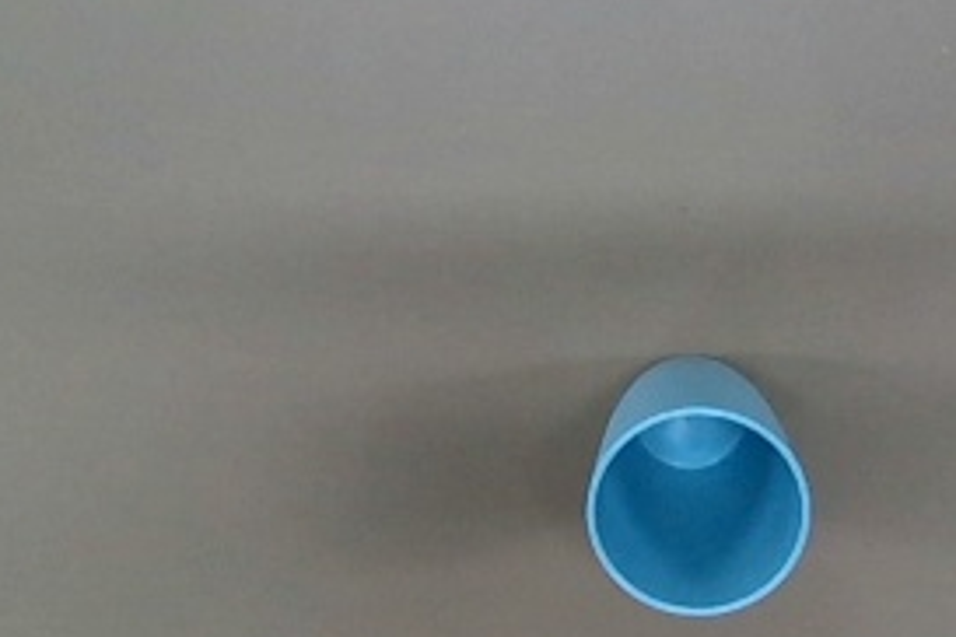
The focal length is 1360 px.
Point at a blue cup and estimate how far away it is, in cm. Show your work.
Pixel: (698, 488)
Edges: (698, 358), (698, 617)
Size in the image = 617 - 358 = 259 px
Real size ≈ 10.1 cm
Distance from the camera = focal length · real size / size in the image = 1360 · 10.1 / 259 = 53.0 cm
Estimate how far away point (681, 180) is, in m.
0.550
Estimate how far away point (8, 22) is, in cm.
53.3
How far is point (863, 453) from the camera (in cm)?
57.9
